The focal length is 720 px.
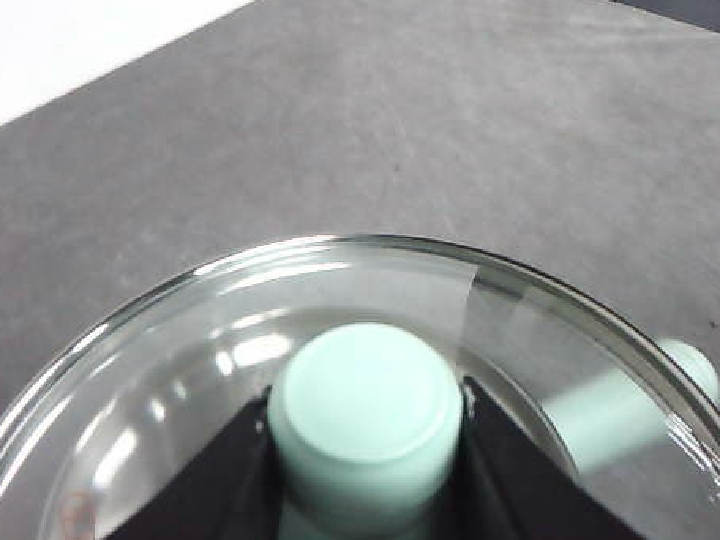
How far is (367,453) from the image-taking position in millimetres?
93

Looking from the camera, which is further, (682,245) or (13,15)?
(13,15)

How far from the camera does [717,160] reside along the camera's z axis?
0.560 metres

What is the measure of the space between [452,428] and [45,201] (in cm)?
49.0

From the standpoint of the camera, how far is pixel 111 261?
1.575 ft

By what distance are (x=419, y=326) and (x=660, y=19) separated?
0.664 meters

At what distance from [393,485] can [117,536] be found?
0.034m

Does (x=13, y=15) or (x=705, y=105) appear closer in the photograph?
(x=13, y=15)

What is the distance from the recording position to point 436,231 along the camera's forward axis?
50.4 centimetres

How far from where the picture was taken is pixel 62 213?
1.684 feet

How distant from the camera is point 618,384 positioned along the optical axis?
17.4cm

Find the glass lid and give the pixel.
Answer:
(166,390)

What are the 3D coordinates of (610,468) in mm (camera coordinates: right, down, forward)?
(58, 46, 168)

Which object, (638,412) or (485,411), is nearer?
(485,411)

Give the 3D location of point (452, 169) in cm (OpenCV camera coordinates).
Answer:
(7.2, -7.8, 55.2)

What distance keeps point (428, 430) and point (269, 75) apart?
23.17 inches

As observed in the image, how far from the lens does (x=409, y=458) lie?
94 mm

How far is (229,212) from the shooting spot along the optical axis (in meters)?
0.514
